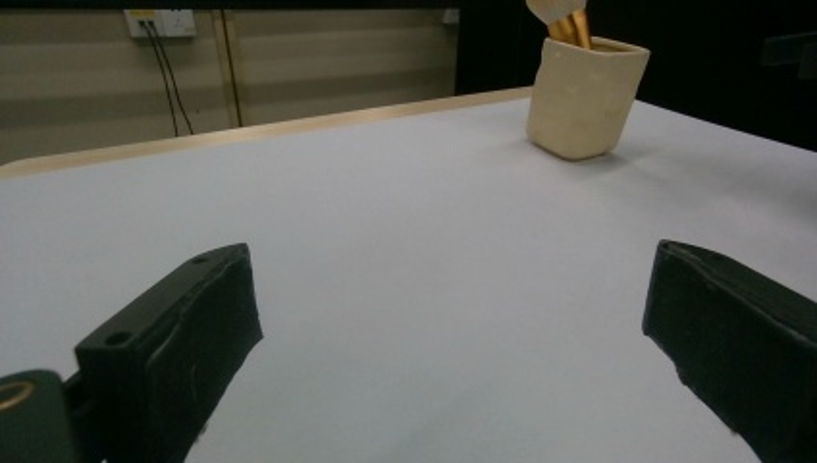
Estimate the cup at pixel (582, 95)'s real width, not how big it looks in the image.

roughly 3.7 inches

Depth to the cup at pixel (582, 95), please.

roughly 15.5 inches

